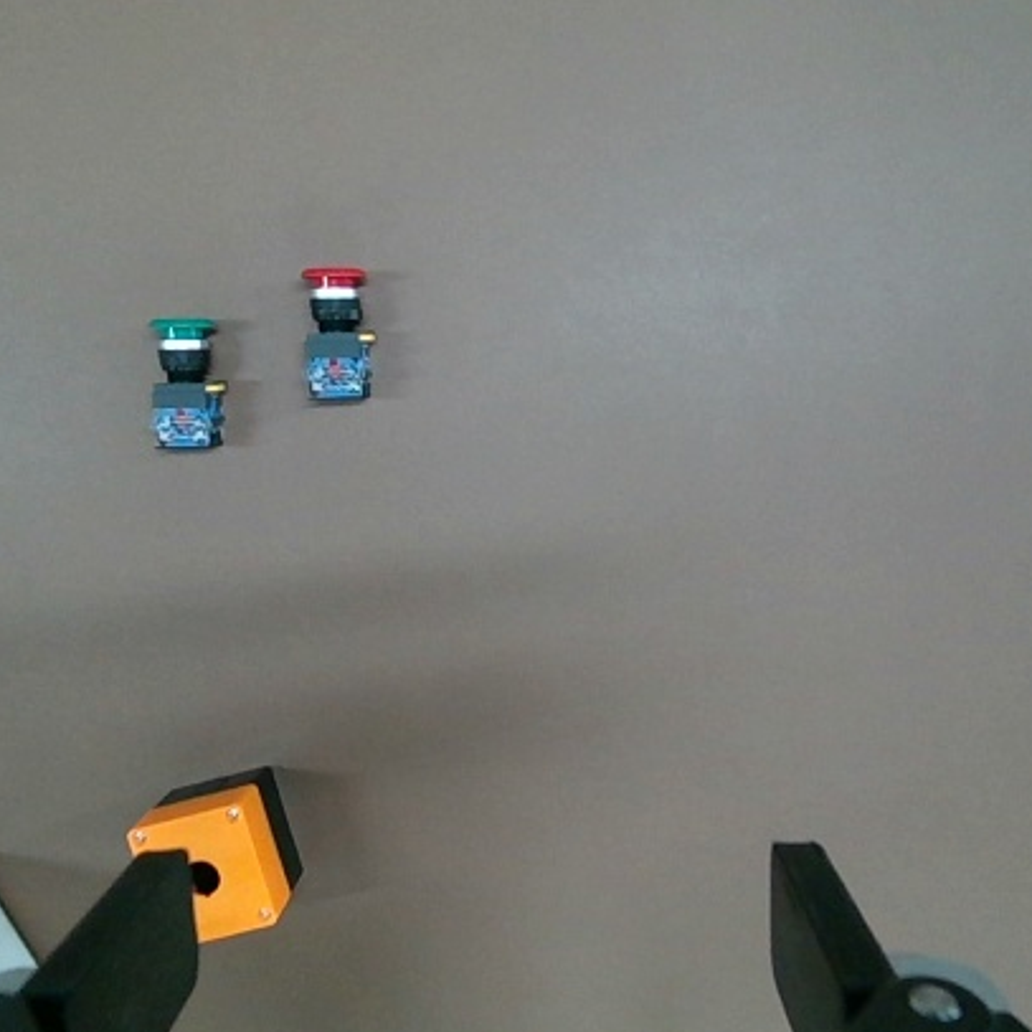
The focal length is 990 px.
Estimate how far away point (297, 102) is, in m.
0.59
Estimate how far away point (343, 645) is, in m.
0.63
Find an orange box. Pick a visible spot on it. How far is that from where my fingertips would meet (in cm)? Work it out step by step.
Where the fingertips would meet: at (483, 863), depth ≈ 16.4 cm
Orange box: at (229, 825), depth ≈ 58.2 cm
Ahead = object depth - fingertip depth = 58.2 - 16.4 = 41.8 cm
Right of the fingertips ≈ -17.9 cm
Down from the fingertips ≈ 13.0 cm
Distance = sqrt(ahead^2 + right^2 + down^2) = sqrt(41.8^2 + (-17.9)^2 + 13.0^2) = 47.3 cm
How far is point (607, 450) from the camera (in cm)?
61.8
